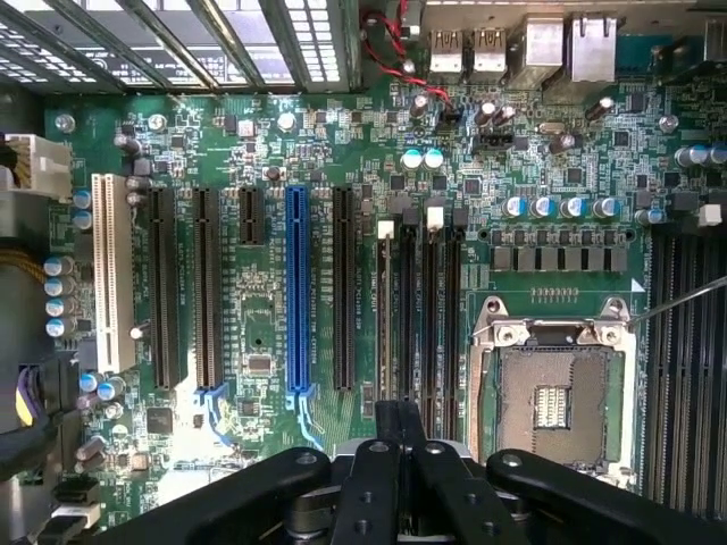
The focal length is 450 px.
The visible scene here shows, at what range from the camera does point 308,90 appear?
0.20 metres

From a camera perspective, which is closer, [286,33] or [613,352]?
[286,33]

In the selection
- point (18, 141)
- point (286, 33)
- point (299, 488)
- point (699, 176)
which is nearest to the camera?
point (299, 488)

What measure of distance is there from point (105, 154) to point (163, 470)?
0.15 m

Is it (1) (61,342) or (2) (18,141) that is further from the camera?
(1) (61,342)

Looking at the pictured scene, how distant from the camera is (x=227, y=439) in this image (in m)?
0.19

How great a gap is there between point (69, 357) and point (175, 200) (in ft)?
0.28

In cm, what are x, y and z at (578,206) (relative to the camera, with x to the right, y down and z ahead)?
(9.4, -3.1, 19.4)

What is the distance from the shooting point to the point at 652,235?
0.20m

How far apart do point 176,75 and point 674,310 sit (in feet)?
0.79

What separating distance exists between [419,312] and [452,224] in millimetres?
43

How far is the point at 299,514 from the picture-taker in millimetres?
93

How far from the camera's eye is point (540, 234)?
201mm

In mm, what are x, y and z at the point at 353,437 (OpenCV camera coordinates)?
(-4, 75, 208)

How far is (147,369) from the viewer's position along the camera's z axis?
208mm

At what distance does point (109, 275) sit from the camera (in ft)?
0.62

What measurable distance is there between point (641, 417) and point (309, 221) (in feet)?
0.58

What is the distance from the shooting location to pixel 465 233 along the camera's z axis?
0.619 ft

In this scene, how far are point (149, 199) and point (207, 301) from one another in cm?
5.1

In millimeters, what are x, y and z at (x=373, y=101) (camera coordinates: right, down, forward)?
(5, -79, 199)

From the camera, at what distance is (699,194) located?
198mm

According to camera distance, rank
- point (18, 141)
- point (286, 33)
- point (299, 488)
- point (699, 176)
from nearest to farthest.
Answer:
point (299, 488) < point (286, 33) < point (18, 141) < point (699, 176)

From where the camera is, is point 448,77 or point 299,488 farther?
point 448,77
